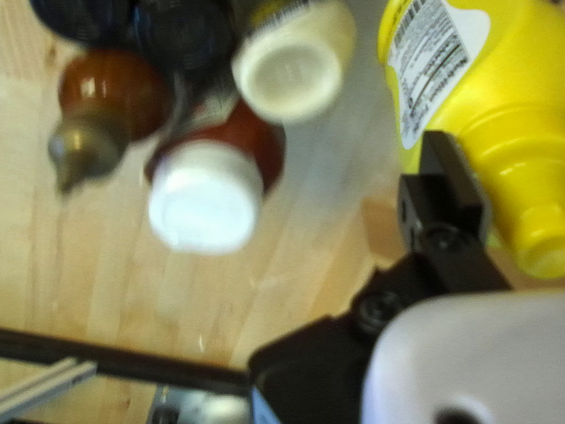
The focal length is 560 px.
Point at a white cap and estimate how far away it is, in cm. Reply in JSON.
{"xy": [209, 183], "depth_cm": 24.9}
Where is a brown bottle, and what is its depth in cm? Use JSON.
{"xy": [113, 93], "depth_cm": 25.3}
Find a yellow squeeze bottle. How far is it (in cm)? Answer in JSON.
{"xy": [483, 51], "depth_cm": 15.9}
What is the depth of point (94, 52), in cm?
26.5
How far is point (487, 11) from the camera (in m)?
0.172
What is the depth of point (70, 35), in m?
0.254
